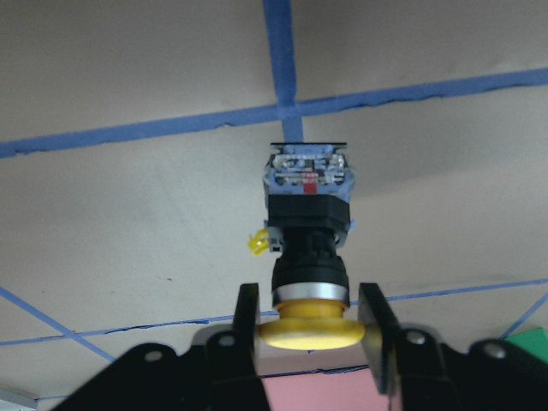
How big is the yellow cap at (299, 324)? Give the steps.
Real span ≈ 3.4 cm
Edges: (263, 324), (361, 324)
Apparent span = 361 - 263 = 98 px
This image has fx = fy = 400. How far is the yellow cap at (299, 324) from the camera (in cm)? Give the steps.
Distance = focal length × real span / apparent span = 400 × 3.4 / 98 = 13.9 cm
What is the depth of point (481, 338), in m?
0.513
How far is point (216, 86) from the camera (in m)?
0.172
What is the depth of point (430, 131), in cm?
20.3
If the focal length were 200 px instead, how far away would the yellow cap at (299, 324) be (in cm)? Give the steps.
Distance = focal length × real span / apparent span = 200 × 3.4 / 98 = 6.9 cm
